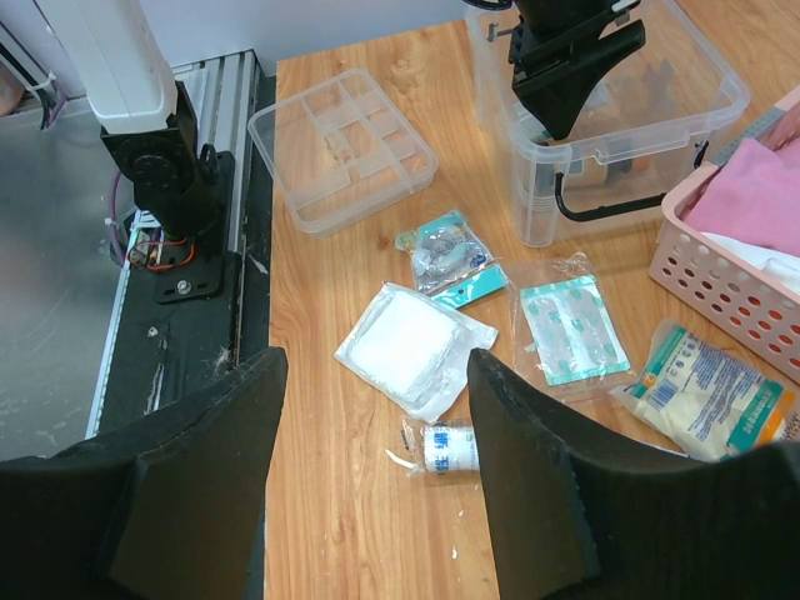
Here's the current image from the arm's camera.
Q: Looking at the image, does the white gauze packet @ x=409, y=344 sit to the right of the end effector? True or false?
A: True.
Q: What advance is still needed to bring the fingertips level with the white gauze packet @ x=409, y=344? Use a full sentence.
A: Counting only the direction the gripper points, the white gauze packet @ x=409, y=344 is ahead of the jaw tips by 5.8 inches.
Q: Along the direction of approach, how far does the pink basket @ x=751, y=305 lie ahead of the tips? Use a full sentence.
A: In the pointing direction, the distance still to close between the jaws and the pink basket @ x=751, y=305 is 5.1 inches.
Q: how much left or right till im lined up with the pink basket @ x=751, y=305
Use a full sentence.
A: The TCP must translate sideways to align with the pink basket @ x=751, y=305, by 9.9 inches right.
